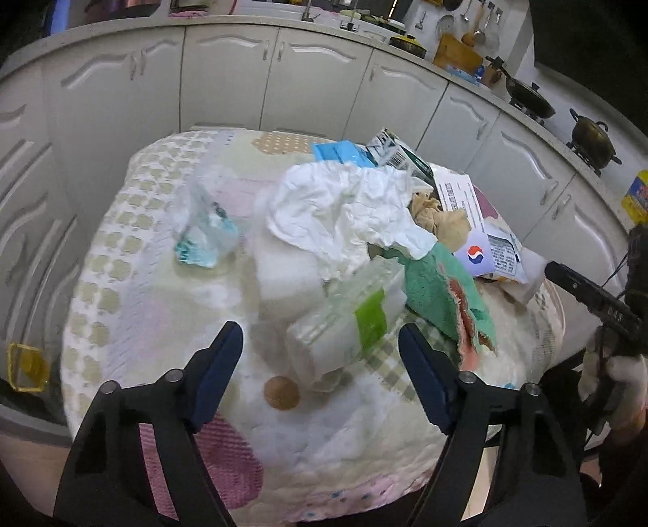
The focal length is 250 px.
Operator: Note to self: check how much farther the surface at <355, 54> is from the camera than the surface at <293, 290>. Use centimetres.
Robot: 76.1 cm
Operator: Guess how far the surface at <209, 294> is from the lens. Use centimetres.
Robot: 15.9 cm
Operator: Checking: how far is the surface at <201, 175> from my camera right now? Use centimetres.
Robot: 23.5 cm
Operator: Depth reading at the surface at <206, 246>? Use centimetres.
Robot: 16.5 cm
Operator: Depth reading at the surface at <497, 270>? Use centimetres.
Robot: 22.0 cm
